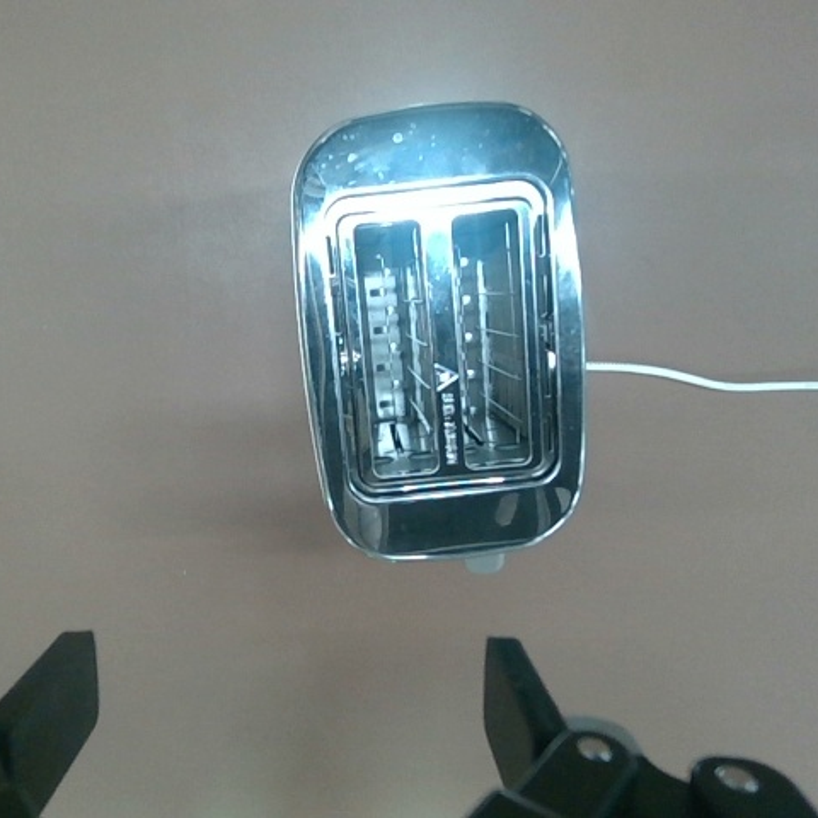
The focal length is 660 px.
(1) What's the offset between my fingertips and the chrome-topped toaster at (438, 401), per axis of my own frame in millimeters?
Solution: Right 67 mm, then up 42 mm, then forward 206 mm.
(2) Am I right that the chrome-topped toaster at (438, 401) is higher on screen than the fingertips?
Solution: Yes.
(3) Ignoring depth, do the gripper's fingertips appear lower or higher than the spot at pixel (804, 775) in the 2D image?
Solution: Higher.
